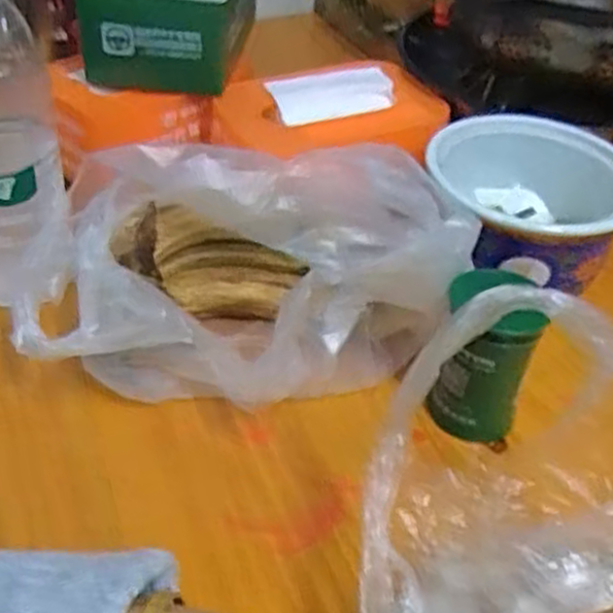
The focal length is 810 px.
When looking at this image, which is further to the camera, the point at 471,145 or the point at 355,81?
the point at 355,81

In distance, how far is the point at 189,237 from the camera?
0.490 meters

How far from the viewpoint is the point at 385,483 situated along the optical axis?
13.59 inches

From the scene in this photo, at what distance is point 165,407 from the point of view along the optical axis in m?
0.448

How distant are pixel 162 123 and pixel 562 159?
0.877 ft

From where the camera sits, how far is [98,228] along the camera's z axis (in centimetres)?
44.2

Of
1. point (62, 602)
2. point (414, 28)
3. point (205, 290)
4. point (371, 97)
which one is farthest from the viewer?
point (414, 28)

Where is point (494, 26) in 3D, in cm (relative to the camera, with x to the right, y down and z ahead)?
(13.0, -19.4, 55.5)

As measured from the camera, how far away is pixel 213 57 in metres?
0.542

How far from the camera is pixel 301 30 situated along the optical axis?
0.866 meters

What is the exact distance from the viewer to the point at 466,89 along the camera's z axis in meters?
0.605

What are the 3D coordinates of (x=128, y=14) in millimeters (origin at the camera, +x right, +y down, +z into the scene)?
(-119, -195, 517)

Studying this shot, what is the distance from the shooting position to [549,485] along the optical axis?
0.365 m

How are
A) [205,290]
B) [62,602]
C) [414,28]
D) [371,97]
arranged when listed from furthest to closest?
[414,28] → [371,97] → [205,290] → [62,602]

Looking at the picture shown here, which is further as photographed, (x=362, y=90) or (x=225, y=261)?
(x=362, y=90)

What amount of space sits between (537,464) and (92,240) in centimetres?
25.0

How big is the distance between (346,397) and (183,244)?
0.134m

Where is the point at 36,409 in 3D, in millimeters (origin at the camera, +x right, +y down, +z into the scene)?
(-153, 58, 455)

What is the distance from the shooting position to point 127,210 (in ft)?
1.544

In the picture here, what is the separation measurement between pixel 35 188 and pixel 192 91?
166mm

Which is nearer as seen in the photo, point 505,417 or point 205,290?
point 505,417

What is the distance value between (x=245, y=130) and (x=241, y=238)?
0.087 m

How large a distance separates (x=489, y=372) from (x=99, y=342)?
199 millimetres
